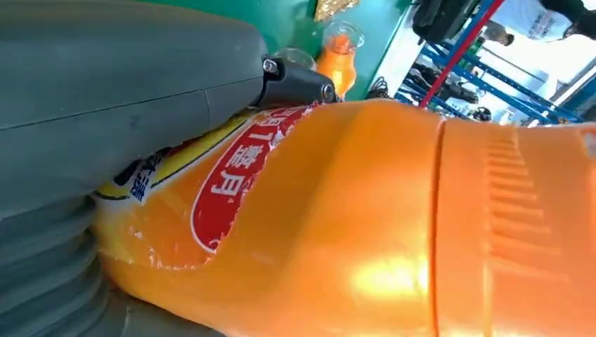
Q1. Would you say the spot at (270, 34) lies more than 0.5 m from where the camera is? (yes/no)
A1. no

